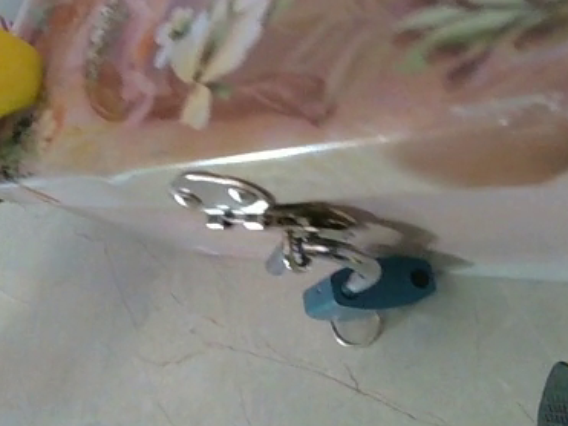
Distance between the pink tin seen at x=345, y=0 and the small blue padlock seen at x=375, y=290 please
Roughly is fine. 7cm
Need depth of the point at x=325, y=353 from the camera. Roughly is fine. 17cm
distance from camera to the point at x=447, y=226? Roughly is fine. 10cm
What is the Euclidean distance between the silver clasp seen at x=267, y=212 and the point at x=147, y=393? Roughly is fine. 15cm
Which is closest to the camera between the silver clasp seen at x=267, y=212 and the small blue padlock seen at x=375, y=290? The silver clasp
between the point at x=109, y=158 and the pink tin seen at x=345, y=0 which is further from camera The point at x=109, y=158
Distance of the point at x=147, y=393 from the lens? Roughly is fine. 23cm
